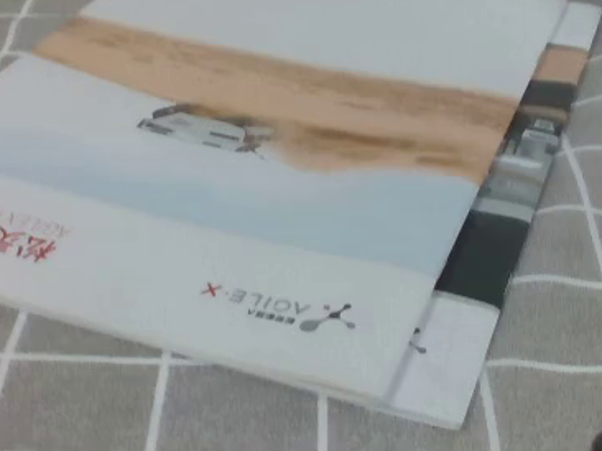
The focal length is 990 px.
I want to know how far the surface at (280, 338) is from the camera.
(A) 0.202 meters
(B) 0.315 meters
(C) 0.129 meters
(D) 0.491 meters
B
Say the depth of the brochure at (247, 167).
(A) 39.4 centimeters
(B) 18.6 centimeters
A
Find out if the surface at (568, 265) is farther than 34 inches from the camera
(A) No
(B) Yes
A
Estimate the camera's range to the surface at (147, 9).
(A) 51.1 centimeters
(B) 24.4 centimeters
A
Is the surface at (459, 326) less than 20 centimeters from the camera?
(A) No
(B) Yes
A
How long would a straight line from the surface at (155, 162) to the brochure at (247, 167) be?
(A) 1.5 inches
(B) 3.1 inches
A
